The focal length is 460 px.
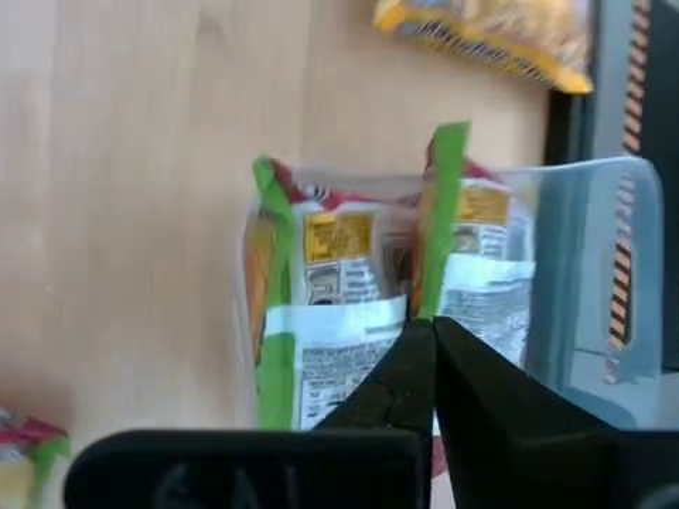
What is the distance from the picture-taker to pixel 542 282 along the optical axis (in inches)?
10.75

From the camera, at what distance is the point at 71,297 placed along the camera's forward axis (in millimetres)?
179

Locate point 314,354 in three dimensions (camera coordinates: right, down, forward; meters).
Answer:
(-0.006, 0.027, 0.127)

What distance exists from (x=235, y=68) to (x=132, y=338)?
0.12 m

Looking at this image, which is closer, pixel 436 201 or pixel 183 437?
pixel 183 437

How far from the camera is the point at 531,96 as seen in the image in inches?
10.60

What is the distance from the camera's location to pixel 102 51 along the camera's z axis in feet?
0.58

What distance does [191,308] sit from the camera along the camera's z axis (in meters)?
0.20

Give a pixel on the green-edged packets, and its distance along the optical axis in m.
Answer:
[352,306], 0.129 m

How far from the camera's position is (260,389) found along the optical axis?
0.12 meters

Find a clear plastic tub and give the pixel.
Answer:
[594, 289]

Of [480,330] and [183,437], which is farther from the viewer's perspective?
[480,330]

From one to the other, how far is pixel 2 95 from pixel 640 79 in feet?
6.55

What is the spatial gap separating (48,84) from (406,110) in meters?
0.15

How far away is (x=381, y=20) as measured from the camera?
0.20m

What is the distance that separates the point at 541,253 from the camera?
0.901ft

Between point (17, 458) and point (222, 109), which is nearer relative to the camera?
point (17, 458)

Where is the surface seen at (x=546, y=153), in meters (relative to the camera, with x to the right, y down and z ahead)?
(0.130, -0.063, 0.276)
